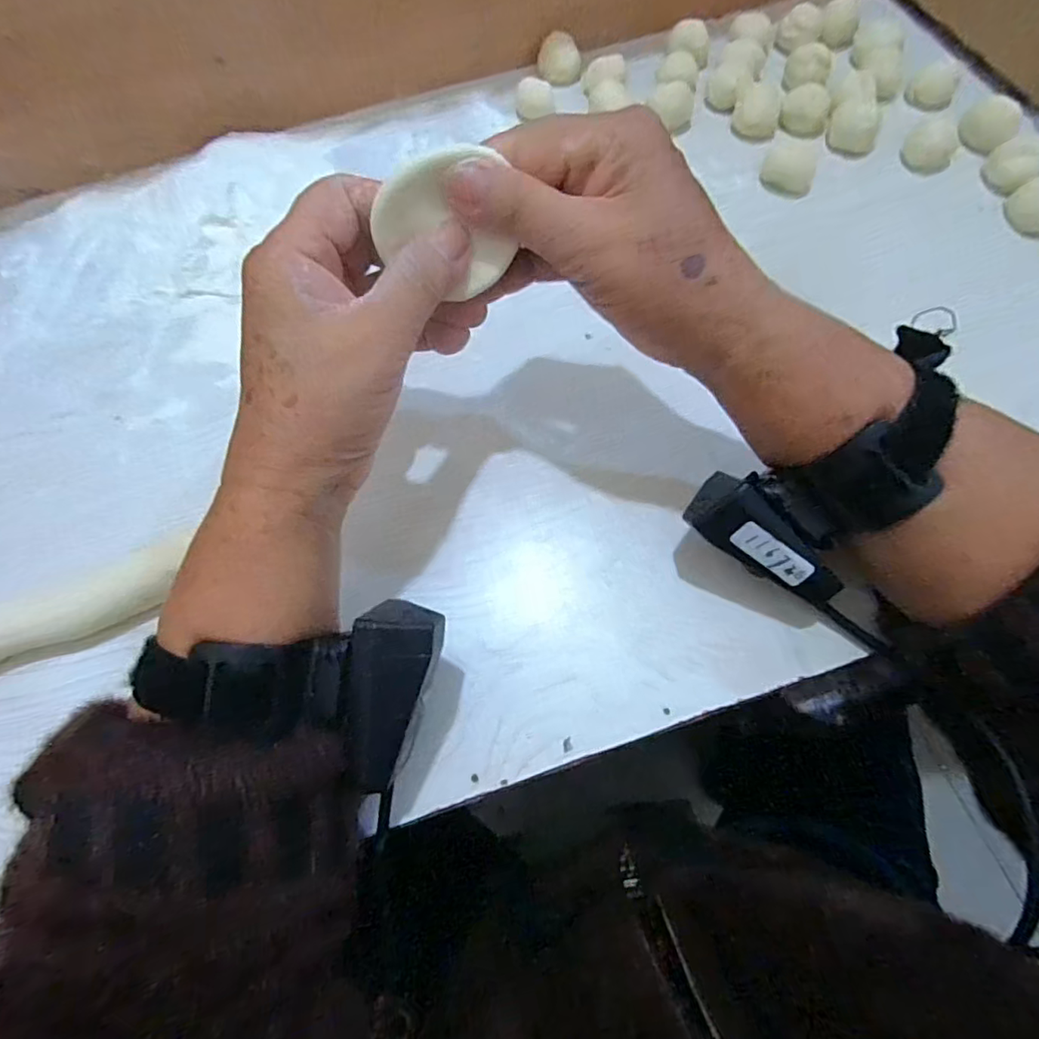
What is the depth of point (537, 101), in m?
0.39
